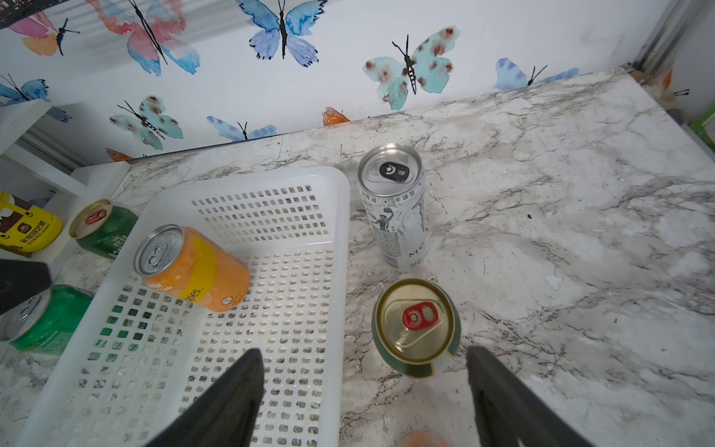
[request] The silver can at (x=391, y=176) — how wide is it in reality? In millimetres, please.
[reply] 49 mm
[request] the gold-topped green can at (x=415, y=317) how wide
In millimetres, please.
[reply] 60 mm
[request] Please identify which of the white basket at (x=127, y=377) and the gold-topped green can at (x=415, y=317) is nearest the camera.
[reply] the gold-topped green can
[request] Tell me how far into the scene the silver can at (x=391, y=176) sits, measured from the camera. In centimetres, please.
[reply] 20.2 cm
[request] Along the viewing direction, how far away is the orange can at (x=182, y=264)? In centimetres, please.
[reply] 23.8 cm
